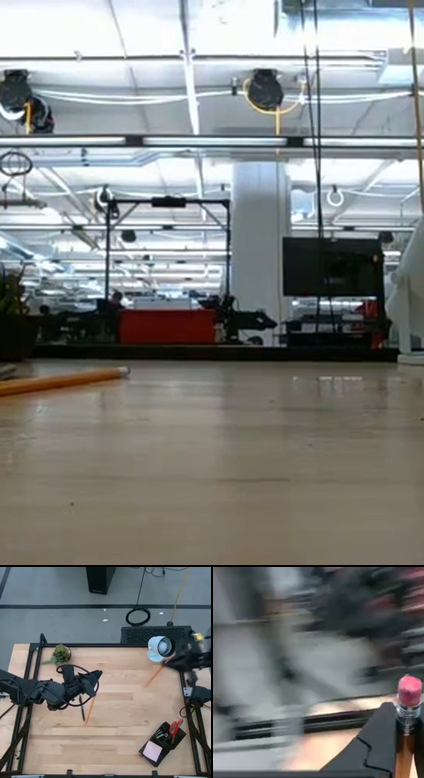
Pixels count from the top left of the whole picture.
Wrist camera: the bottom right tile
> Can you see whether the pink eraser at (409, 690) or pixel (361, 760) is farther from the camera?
the pink eraser at (409, 690)
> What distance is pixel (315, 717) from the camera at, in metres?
approximately 0.958 m
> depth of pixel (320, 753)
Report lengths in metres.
approximately 0.796 m
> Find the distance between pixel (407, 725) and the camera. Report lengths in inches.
approximately 3.5 in
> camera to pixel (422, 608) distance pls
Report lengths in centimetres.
approximately 215.0 cm
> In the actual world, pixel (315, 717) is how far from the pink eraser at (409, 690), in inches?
approximately 34.9 in
